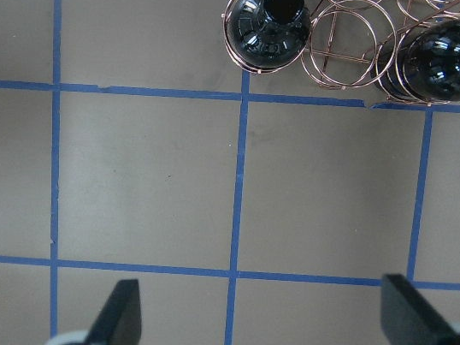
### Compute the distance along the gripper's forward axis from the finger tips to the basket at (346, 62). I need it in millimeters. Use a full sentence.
Along the gripper's pointing direction, the basket at (346, 62) lies ahead of the fingertips by 353 mm.

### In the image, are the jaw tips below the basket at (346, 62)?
Yes.

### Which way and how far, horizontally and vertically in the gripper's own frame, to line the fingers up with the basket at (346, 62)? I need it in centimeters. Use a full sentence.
To center the basket at (346, 62) on the tool axis, the gripper moves 13.7 cm right and 12.3 cm up.

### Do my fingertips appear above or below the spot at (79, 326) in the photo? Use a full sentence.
The fingertips appear above the spot at (79, 326) in the photo.

